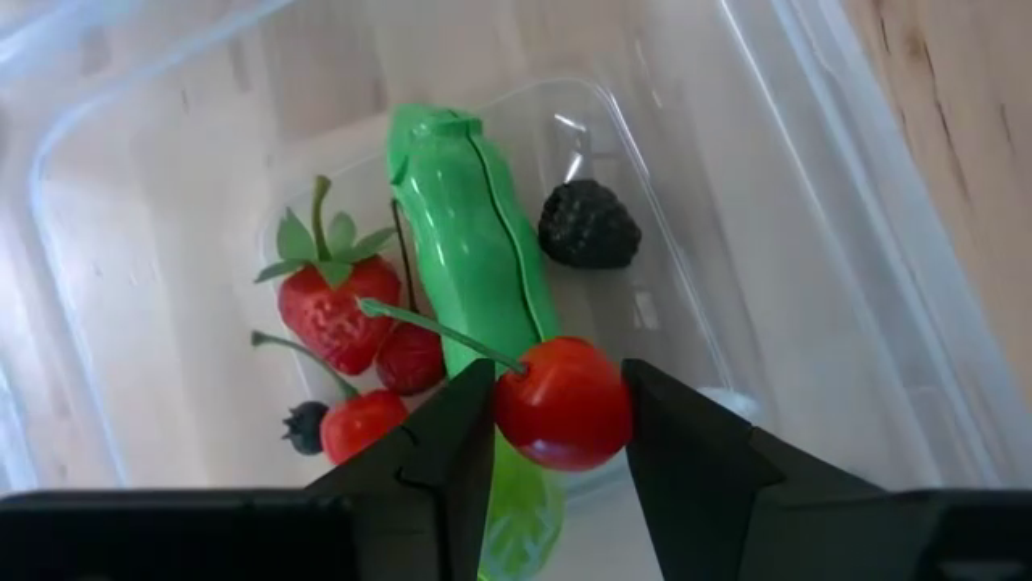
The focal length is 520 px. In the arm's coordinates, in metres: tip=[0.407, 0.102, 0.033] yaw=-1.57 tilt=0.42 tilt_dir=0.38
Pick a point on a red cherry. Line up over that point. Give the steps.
Red cherry: pixel (565, 397)
Going straight down, the gripper lands at: (568, 386)
Offset right in the image: about 0.001 m
Offset up in the image: about 0.000 m
Image right, in the arm's axes = (cos(yaw), sin(yaw)) = (cos(-1.57), sin(-1.57)) = (0.001, -1.000)
Image up, in the arm's axes = (-sin(yaw), cos(yaw)) = (1.000, 0.001)
Move = offset right * image right + offset up * image up = 0.001 * (0.001, -1.000) + 0.000 * (1.000, 0.001) = (0.000, -0.001) m
Goal = tip + move = (0.407, 0.102) + (0.000, -0.001) = (0.407, 0.101) m
Distance to move = sqrt(0.000^2 + (-0.001)^2) = 0.001 m
Lined up before the move (within 0.02 m)? 0.001 < 0.02, so yes
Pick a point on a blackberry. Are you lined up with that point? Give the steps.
Blackberry: pixel (589, 223)
Going straight down, the gripper lands at: (568, 386)
Offset right in the image: about 0.004 m
Offset up in the image: about 0.038 m
Image right, in the arm's axes = (cos(yaw), sin(yaw)) = (cos(-1.57), sin(-1.57)) = (0.001, -1.000)
Image up, in the arm's axes = (-sin(yaw), cos(yaw)) = (1.000, 0.001)
Move = offset right * image right + offset up * image up = 0.004 * (0.001, -1.000) + 0.038 * (1.000, 0.001) = (0.038, -0.004) m
Goal = tip + move = (0.407, 0.102) + (0.038, -0.004) = (0.445, 0.098) m
Distance to move = sqrt(0.038^2 + (-0.004)^2) = 0.038 m
Lined up (within 0.02 m)? 0.038 >= 0.02, so no
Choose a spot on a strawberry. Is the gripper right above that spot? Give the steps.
Strawberry: pixel (331, 317)
Going straight down, the gripper lands at: (568, 386)
Offset right in the image: about -0.061 m
Offset up in the image: about 0.014 m
Image right, in the arm's axes = (cos(yaw), sin(yaw)) = (cos(-1.57), sin(-1.57)) = (0.001, -1.000)
Image up, in the arm's axes = (-sin(yaw), cos(yaw)) = (1.000, 0.001)
Move = offset right * image right + offset up * image up = -0.061 * (0.001, -1.000) + 0.014 * (1.000, 0.001) = (0.014, 0.061) m
Goal = tip + move = (0.407, 0.102) + (0.014, 0.061) = (0.421, 0.163) m
Distance to move = sqrt(0.014^2 + 0.061^2) = 0.063 m
Lined up (within 0.02 m)? 0.063 >= 0.02, so no
